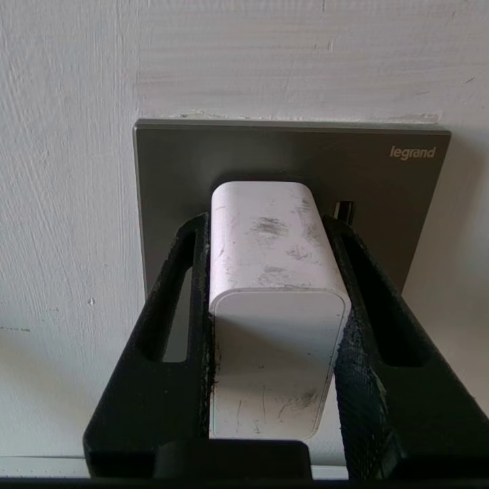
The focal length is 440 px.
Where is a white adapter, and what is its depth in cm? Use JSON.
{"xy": [280, 304], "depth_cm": 8.9}
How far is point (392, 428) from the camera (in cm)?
6.6
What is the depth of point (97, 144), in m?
0.124
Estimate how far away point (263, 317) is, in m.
0.091
